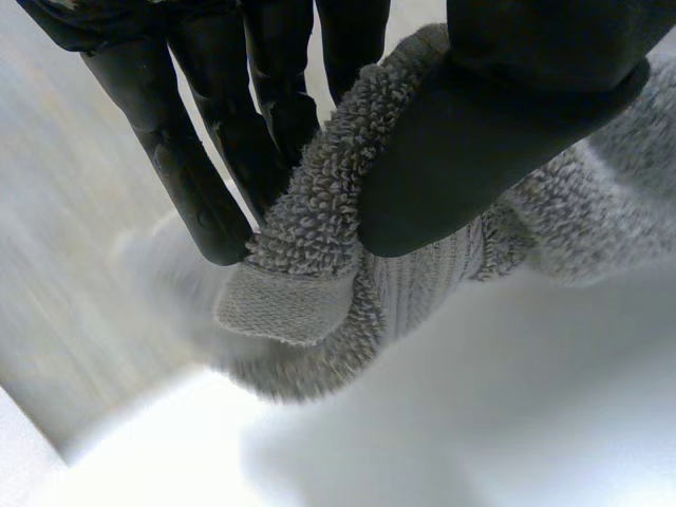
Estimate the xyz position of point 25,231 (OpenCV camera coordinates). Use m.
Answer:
(-0.432, -0.035, 0.566)

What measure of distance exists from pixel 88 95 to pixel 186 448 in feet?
1.59

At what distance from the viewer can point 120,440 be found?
2.038 ft

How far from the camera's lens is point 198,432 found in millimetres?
524

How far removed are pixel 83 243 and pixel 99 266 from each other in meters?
0.04

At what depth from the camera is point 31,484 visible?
52.6cm

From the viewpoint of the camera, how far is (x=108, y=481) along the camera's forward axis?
0.52 m

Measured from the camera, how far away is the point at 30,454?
1.806 ft

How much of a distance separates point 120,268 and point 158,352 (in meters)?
0.14

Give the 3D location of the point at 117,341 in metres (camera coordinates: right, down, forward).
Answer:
(-0.328, 0.126, 0.610)

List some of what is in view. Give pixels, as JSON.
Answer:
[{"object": "towel", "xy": [318, 275]}]

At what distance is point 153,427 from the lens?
0.61 m

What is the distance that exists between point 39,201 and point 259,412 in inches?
16.48

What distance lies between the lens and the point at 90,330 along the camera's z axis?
0.60 metres

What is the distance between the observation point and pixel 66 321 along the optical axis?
591 millimetres
